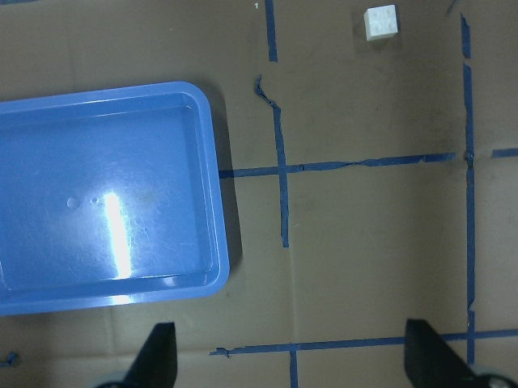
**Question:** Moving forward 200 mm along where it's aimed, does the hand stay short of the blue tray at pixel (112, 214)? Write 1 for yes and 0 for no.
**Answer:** 1

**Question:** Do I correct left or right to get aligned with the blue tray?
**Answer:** Left.

